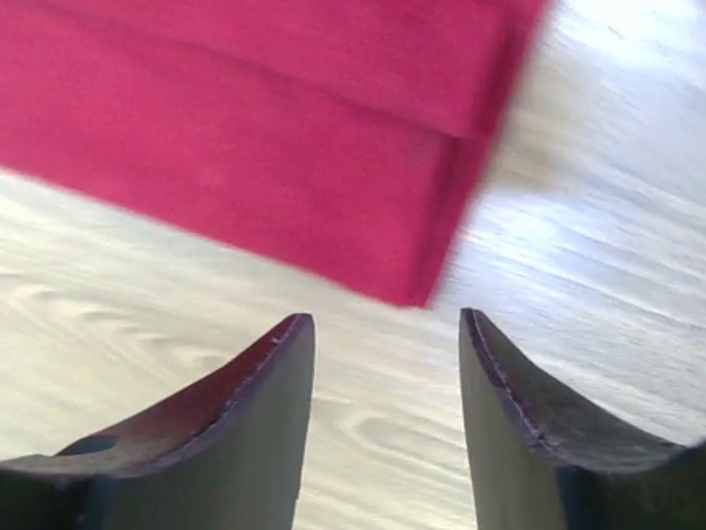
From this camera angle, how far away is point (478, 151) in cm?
18.4

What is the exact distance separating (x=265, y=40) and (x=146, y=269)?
9.5 cm

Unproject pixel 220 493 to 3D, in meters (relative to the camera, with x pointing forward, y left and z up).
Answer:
(0.077, 0.015, -0.027)

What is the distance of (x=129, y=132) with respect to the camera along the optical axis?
0.207 metres

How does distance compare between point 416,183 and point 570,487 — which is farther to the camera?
point 416,183

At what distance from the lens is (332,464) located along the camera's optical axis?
0.843 ft

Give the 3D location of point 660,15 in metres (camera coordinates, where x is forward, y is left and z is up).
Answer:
(0.157, -0.080, 0.065)

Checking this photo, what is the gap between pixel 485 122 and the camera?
0.589 ft

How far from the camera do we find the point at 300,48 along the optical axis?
181mm

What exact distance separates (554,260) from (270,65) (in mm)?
105

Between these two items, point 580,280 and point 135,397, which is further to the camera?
point 135,397

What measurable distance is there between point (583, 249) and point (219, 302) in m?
0.127

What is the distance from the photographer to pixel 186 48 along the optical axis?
190mm

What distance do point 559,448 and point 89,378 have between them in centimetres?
23.2

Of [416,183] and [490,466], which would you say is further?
[416,183]

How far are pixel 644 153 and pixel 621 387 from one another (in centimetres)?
8.3

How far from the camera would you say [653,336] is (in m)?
0.200

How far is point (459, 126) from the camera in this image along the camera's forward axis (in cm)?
18.1

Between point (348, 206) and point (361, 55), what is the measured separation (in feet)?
0.155

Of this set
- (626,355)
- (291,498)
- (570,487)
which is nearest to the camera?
(570,487)

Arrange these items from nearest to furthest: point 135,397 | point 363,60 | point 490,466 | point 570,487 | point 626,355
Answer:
point 570,487
point 490,466
point 363,60
point 626,355
point 135,397

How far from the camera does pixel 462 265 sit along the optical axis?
20.3 cm

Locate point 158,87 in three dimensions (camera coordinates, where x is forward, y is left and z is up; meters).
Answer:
(0.197, 0.059, 0.054)
